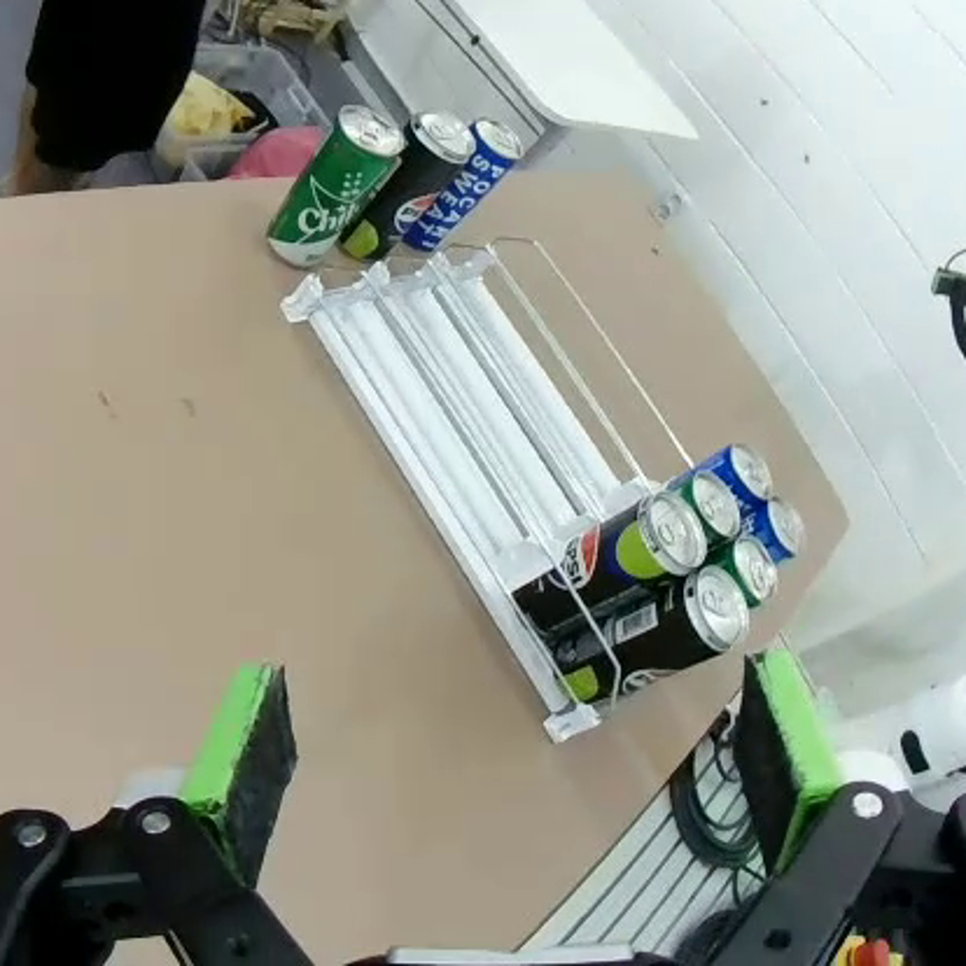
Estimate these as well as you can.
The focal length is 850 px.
So how far away from us is the can at (351, 166) in this picture? Use a full sentence.
The distance from the camera to the can at (351, 166) is 57.2 cm.

Jaw opening for the can at (351, 166)? Use a full sentence.
The can at (351, 166) is approximately 4.7 cm in width.

How much distance lies between the rack at (507, 446) and the can at (351, 166), point to point? Use a full sentence.
The straight-line distance between the rack at (507, 446) and the can at (351, 166) is 25.3 cm.

